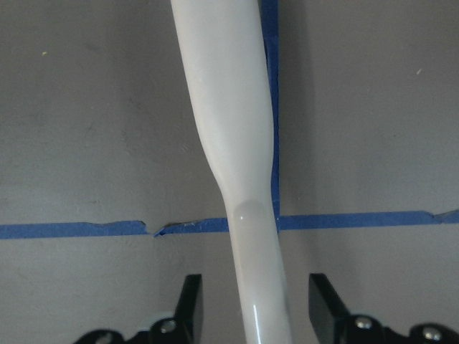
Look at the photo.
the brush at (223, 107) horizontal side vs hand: Left
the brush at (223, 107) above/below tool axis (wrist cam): Up: 8.8 cm
